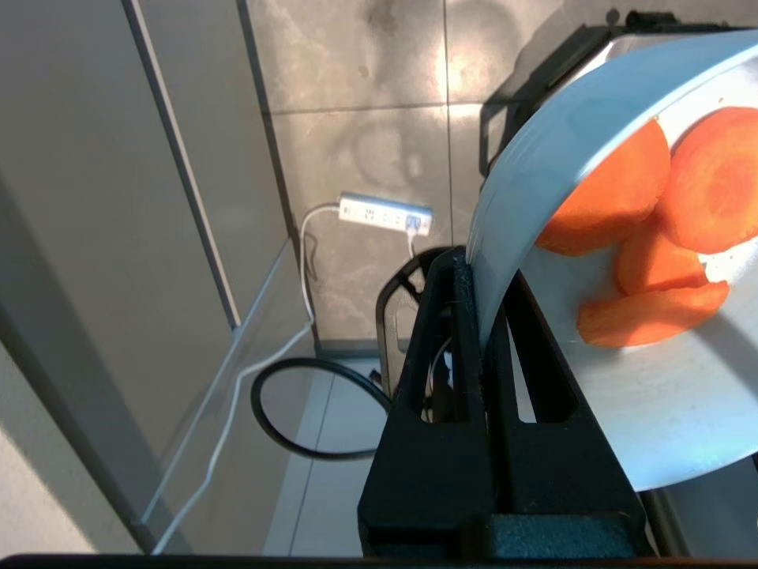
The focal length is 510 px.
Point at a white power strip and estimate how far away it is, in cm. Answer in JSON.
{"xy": [366, 210], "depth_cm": 114.5}
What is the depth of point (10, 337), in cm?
39.3
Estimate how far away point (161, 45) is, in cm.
62.9
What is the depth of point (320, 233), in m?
1.215
